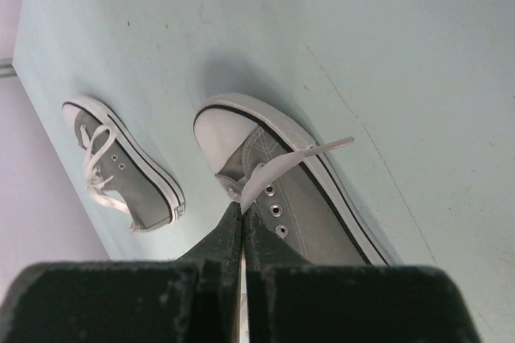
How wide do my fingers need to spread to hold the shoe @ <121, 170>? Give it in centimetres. 8.7 centimetres or so.
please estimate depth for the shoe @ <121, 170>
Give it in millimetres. The shoe @ <121, 170> sits about 393 millimetres away.
